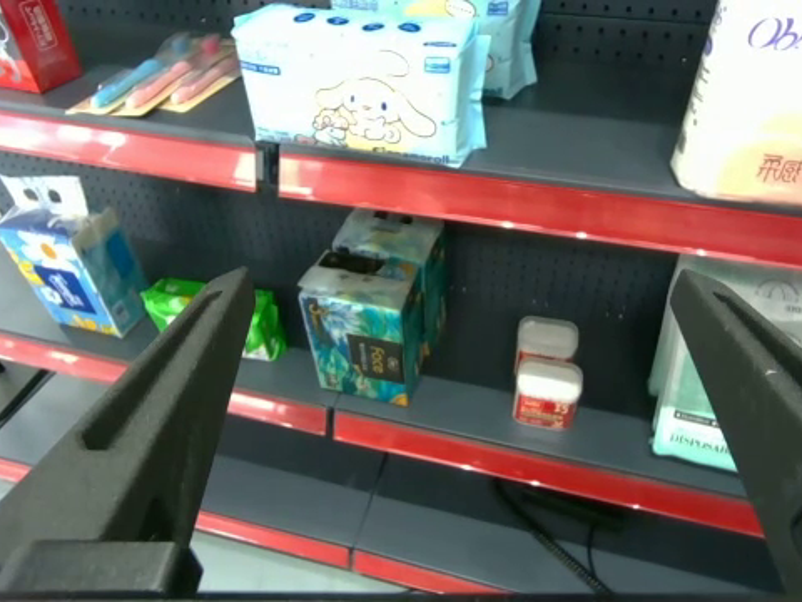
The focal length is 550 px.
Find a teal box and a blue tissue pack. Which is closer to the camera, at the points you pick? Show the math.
Teal box: pixel (361, 310), depth ≈ 65.9 cm
Blue tissue pack: pixel (365, 77), depth ≈ 43.5 cm
Compare the depths: 43.5 < 65.9
Closer to the camera: blue tissue pack
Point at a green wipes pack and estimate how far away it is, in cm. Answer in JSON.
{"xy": [167, 298], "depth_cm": 77.4}
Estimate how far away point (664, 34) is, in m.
0.610
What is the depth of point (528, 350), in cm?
76.2
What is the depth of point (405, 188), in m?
0.482
